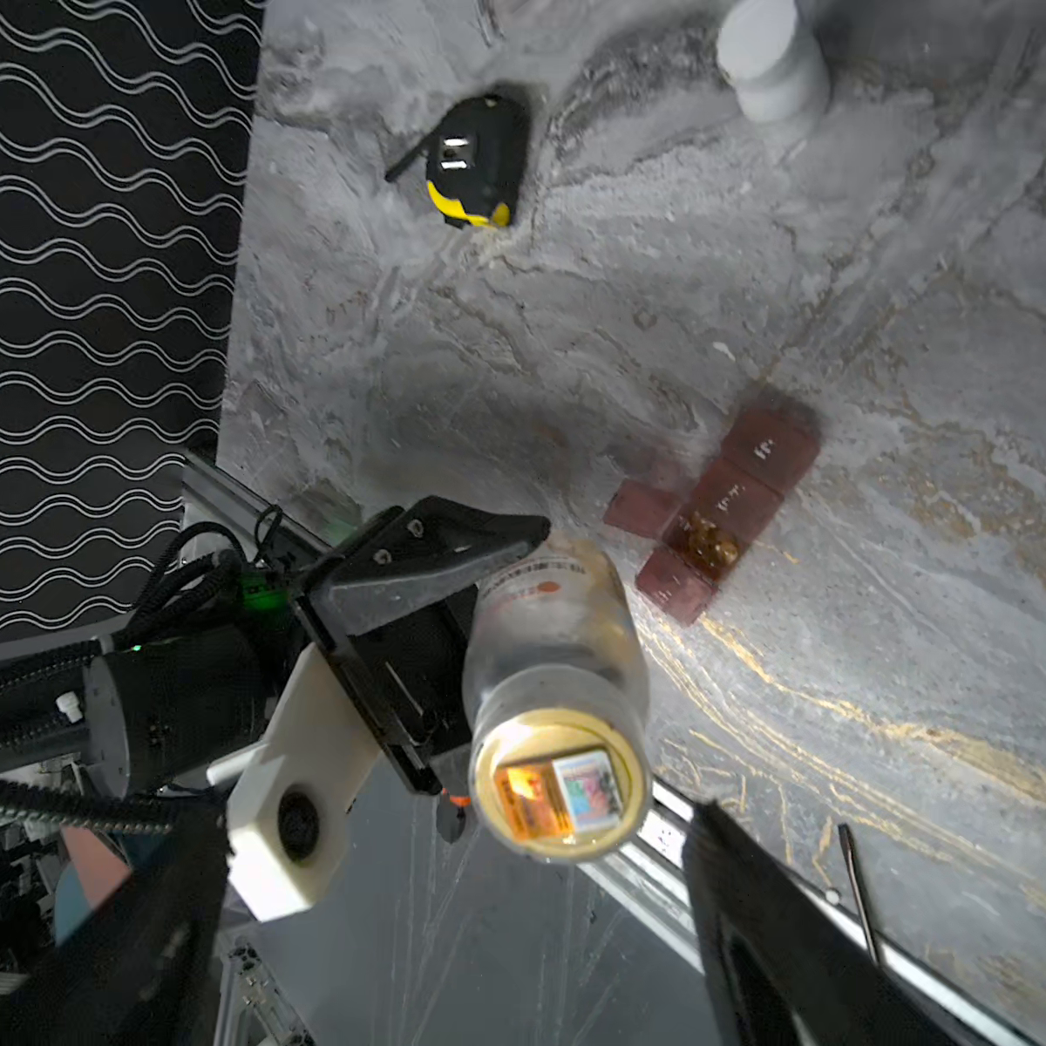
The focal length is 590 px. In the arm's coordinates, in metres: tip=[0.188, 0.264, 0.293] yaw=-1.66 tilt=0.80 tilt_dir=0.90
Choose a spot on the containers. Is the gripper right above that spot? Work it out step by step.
Containers: at (725, 506)
Spot straight below the gripper: (562, 760)
Offset right in the image ≈ -0.032 m (as if seen from straight overhead; perspective puts the point's pixel right of the landing spot)
Offset up in the image ≈ 0.037 m
Image right, in the arm's axes = (cos(yaw), sin(yaw)) = (cos(-1.66), sin(-1.66)) = (-0.089, -0.996)
Image up, in the arm's axes = (-sin(yaw), cos(yaw)) = (0.996, -0.089)
Move = offset right × image right + offset up × image up = -0.032 × (-0.089, -0.996) + 0.037 × (0.996, -0.089) = (0.040, 0.029) m
Target = tip + move = (0.188, 0.264) + (0.040, 0.029) = (0.228, 0.293) m
Distance to move = √(0.040² + 0.029²) = 0.049 m
Lined up (within 0.02 m)? 0.049 ≥ 0.02, so no
